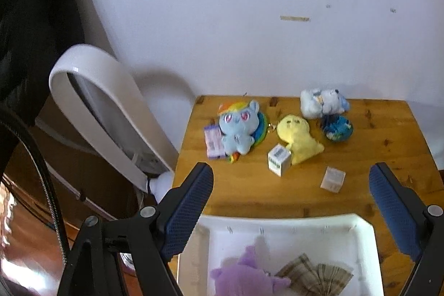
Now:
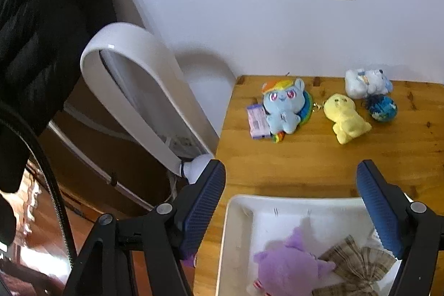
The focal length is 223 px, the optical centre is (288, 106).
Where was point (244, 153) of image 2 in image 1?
hidden
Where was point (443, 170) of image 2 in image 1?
hidden
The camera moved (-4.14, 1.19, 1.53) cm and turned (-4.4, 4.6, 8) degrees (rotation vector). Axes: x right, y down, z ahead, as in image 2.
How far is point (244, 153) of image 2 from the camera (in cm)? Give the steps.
Match in image 1: hidden, so can't triangulate
Depth ≈ 41.3 cm
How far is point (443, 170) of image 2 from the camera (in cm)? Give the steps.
Match in image 1: hidden, so can't triangulate
Depth ≈ 35.3 cm
